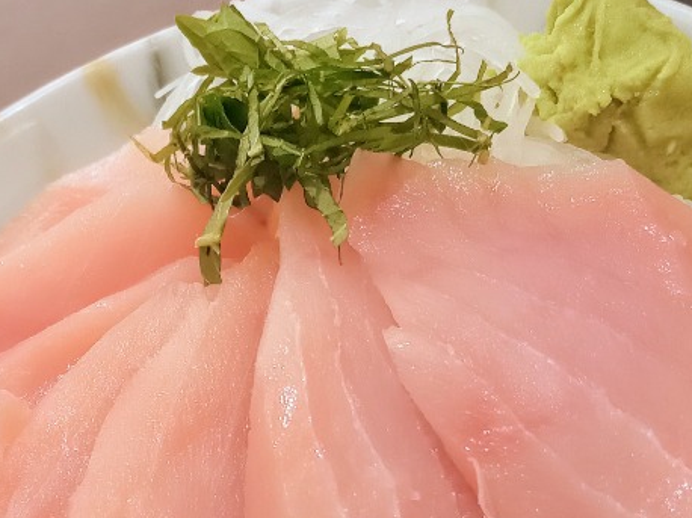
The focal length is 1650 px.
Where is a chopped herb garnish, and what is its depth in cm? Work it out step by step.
Location: (308, 117)
Edges: (151, 154), (511, 74)
Span in pixels = √((511 − 151)² + (154 − 74)²) = 369 px
Actual span ≈ 5.1 cm
Distance = focal length × actual span / span in pixels = 1650 × 5.1 / 369 = 22.8 cm
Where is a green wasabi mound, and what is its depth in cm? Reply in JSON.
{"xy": [626, 79], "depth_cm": 23.8}
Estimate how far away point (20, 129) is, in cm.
28.6
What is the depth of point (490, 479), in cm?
19.8
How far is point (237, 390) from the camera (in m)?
0.215
